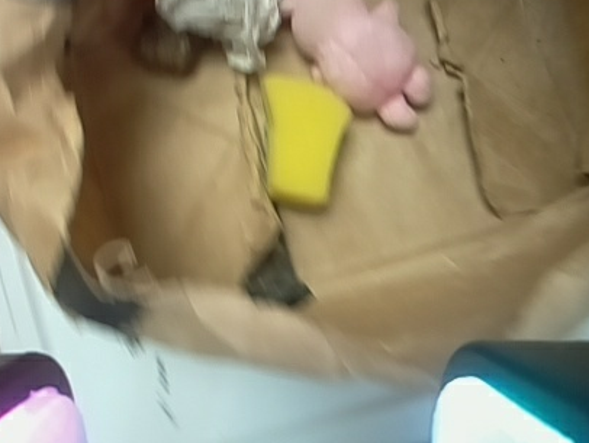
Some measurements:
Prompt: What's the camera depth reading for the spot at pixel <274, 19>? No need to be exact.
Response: 23 cm

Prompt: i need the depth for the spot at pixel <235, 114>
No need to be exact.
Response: 25 cm

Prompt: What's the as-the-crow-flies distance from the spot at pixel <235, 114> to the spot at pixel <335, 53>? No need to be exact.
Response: 6 cm

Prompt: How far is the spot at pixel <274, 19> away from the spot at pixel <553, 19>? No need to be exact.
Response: 15 cm

